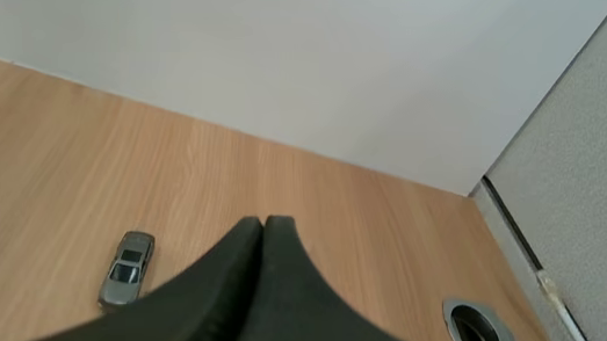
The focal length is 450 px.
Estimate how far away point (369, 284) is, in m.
0.449
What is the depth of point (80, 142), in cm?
44.3
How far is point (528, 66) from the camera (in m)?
0.560
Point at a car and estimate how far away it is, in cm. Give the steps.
Position in the image: (122, 284)
Edges: (110, 265), (143, 279)
Size in the image = √((143 - 110)² + (279 - 265)²) = 36 px
Real size ≈ 2.6 cm
Depth = focal length · real size / size in the image = 450 · 2.6 / 36 = 32.5 cm
